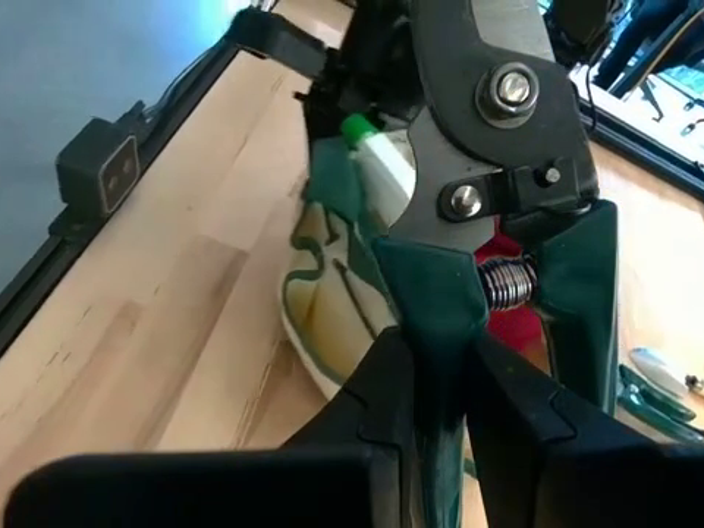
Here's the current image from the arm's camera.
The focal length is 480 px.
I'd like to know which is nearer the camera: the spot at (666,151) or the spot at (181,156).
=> The spot at (181,156) is closer.
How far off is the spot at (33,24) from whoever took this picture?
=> That's 1504 millimeters.
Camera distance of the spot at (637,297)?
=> Looks like 520 millimeters.
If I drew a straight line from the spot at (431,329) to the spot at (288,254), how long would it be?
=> 295 millimeters
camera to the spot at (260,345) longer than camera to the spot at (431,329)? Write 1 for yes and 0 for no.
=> 1
